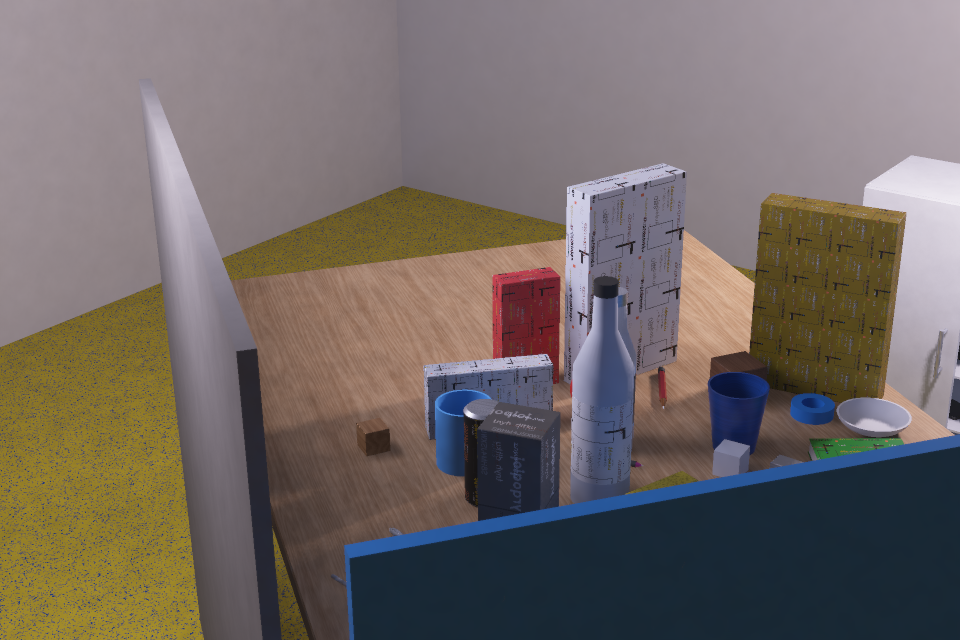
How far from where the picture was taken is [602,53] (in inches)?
175.45

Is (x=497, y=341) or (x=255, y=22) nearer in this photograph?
(x=497, y=341)

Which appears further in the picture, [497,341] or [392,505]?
[497,341]

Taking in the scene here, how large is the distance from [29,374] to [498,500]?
256.1 centimetres

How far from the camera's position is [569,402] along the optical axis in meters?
1.99

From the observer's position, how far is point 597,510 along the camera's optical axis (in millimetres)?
1182

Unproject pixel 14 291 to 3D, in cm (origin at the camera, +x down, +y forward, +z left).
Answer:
(-8.2, 389.5, 133.4)

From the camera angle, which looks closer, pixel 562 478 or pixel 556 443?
pixel 556 443

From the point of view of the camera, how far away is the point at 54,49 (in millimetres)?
3807

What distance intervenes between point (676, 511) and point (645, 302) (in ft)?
2.79

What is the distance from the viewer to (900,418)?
1.91 m

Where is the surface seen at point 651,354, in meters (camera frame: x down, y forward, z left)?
(0.053, 2.077, -0.262)

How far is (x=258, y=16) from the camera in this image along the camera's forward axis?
439.5cm

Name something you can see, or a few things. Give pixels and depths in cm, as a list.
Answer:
- cup (737, 407): 180.0 cm
- box (825, 295): 193.3 cm

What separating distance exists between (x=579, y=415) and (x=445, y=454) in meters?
0.21

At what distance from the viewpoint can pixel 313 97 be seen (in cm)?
469.0

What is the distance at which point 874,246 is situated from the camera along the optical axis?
1.87 meters

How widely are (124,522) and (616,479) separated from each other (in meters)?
1.67
